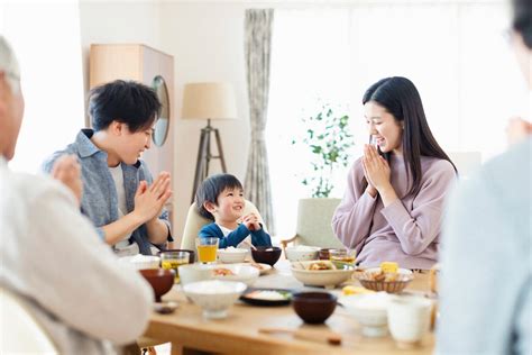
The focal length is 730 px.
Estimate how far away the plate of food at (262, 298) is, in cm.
178.3
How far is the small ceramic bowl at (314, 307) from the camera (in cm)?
156.0
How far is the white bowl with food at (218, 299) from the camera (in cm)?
161.5
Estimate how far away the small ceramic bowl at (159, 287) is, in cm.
173.2
